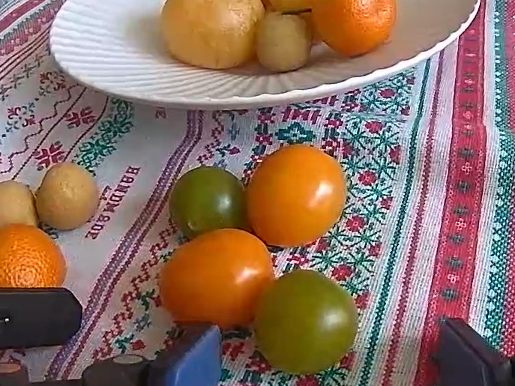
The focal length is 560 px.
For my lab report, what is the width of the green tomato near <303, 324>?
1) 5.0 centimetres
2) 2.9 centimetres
2

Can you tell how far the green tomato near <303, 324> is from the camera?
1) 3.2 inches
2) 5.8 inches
2

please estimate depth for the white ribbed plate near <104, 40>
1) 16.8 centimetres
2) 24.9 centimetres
2

